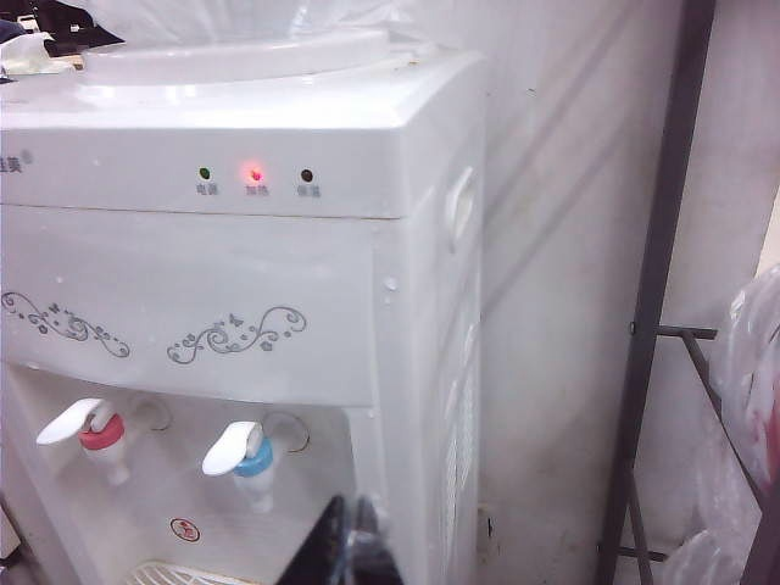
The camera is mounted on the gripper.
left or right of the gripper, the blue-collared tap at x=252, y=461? left
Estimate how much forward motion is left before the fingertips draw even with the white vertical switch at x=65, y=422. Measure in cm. 16.3 centimetres more.
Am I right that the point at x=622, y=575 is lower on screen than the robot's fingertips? Yes.
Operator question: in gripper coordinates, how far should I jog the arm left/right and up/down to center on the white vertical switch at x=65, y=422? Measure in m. The alignment correction needed for the white vertical switch at x=65, y=422 in the tool frame is 0.181 metres to the left and 0.146 metres down.
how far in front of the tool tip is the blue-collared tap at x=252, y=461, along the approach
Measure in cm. About 14.4 centimetres, forward only.
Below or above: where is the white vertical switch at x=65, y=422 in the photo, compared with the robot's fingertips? In the photo, the white vertical switch at x=65, y=422 is above the robot's fingertips.
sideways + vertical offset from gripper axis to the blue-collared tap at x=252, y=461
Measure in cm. Aligning the claw with the blue-collared tap at x=252, y=461 in the end effector's frame takes 7.2 centimetres to the left and 15.4 centimetres down.
